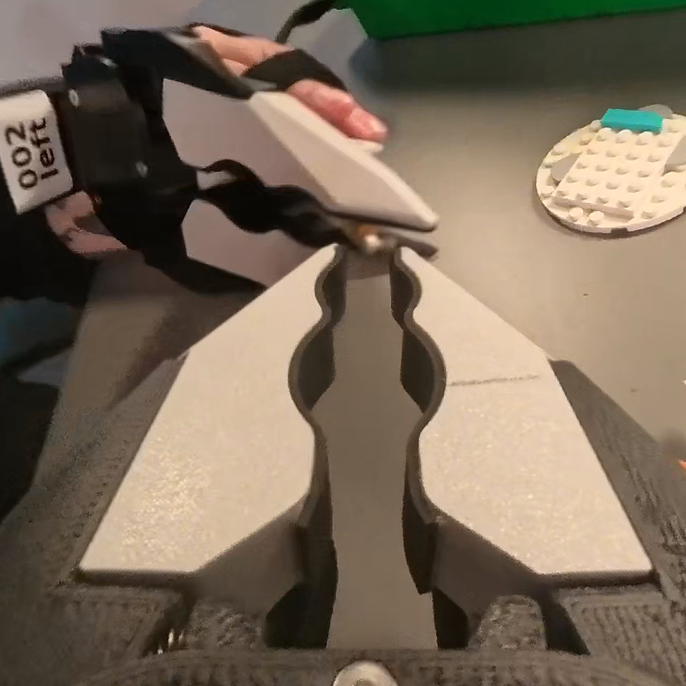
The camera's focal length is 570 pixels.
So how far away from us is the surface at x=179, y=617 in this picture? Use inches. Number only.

2.6

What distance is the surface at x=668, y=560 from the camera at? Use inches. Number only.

2.6

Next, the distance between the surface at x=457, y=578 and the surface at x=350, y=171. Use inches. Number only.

4.4

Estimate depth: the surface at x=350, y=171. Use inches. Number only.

6.0

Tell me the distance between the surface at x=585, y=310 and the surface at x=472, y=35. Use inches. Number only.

8.6

